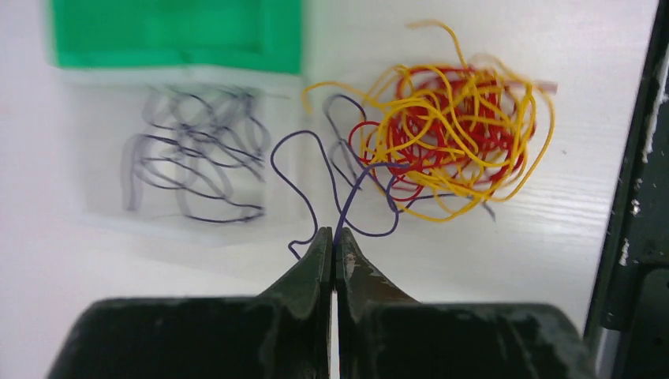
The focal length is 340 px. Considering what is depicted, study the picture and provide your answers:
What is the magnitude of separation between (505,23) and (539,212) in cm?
13.0

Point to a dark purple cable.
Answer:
(345, 207)

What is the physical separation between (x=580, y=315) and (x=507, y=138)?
0.455 feet

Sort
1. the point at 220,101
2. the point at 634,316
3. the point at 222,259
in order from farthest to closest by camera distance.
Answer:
the point at 222,259 → the point at 220,101 → the point at 634,316

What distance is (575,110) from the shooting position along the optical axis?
0.722ft

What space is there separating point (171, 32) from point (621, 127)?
0.359 m

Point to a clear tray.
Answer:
(102, 157)

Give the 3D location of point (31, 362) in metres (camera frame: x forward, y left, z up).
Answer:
(0.474, 0.432, -0.240)

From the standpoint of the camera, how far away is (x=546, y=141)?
0.746 feet

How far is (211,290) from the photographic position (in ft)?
1.132

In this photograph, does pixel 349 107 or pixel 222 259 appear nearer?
pixel 349 107

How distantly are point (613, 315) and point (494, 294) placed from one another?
76 millimetres

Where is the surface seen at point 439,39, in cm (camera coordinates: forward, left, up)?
(23.9, -7.0, 10.6)

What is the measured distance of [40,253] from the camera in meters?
0.428

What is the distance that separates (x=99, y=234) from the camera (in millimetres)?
385

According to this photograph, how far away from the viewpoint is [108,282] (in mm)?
395

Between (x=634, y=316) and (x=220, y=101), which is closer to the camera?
(x=634, y=316)

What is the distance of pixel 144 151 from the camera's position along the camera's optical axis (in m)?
0.334

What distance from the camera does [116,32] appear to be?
0.287 metres
